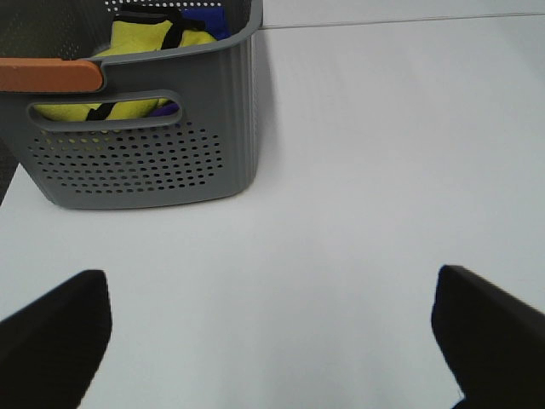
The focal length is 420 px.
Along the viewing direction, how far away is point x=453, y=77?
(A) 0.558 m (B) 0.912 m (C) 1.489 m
(A) 0.558 m
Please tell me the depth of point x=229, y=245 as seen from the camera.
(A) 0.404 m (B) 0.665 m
(A) 0.404 m
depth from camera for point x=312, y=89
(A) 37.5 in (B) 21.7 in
(B) 21.7 in
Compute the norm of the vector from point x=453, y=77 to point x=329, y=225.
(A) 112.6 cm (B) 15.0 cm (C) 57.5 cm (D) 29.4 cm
(D) 29.4 cm
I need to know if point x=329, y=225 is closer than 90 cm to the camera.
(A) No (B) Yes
(B) Yes
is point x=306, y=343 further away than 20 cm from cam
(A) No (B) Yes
(B) Yes
